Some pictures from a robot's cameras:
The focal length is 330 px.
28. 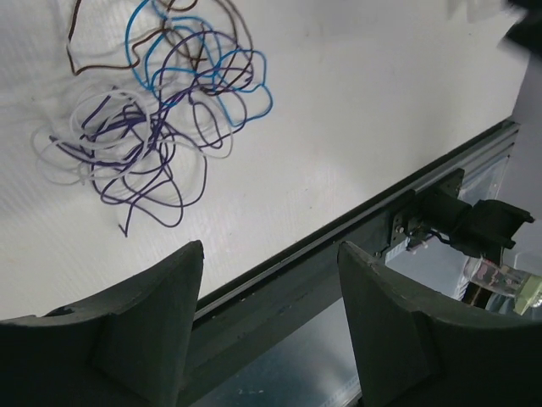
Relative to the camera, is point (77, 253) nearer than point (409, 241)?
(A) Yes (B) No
(A)
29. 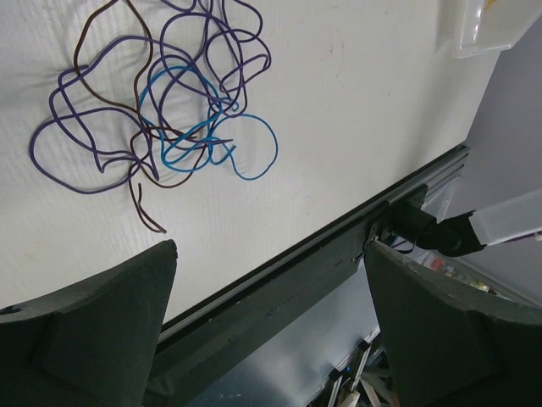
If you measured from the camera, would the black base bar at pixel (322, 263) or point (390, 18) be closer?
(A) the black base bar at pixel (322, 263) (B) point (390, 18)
(B)
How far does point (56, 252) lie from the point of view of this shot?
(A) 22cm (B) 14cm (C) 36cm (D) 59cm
(A)
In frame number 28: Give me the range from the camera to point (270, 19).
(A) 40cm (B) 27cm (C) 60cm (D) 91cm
(B)
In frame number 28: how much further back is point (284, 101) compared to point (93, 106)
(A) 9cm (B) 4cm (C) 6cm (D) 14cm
(A)
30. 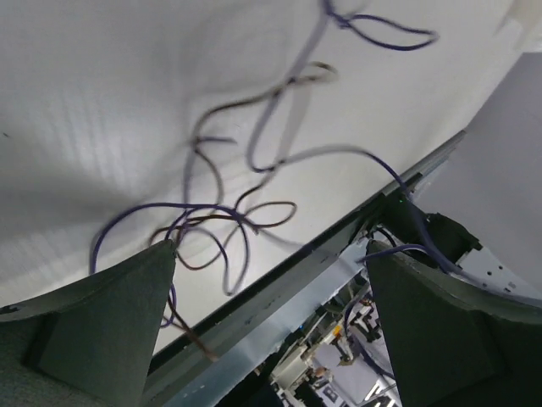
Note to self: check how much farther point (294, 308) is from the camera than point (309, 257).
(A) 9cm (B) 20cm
(B)
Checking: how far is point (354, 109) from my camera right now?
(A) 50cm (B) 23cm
(B)
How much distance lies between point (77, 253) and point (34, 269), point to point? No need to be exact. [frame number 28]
3cm
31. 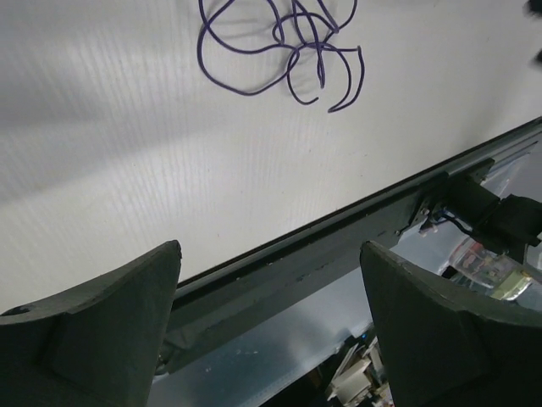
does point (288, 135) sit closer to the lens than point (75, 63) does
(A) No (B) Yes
(A)
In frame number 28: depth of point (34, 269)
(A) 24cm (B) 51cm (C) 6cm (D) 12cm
(A)
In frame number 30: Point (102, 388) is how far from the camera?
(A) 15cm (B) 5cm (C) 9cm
(C)
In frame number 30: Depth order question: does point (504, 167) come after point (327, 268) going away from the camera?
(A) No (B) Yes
(B)
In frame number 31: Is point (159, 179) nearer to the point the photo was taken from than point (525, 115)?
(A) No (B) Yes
(B)
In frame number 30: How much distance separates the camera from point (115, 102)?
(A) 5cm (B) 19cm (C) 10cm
(C)
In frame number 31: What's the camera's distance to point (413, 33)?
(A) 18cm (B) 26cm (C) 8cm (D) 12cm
(B)
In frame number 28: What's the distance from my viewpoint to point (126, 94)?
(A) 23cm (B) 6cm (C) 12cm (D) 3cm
(A)
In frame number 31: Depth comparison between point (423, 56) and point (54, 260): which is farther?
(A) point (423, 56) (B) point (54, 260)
(A)
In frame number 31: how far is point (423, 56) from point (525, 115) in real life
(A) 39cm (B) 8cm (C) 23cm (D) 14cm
(A)
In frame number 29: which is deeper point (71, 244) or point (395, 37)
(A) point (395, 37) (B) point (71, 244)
(A)
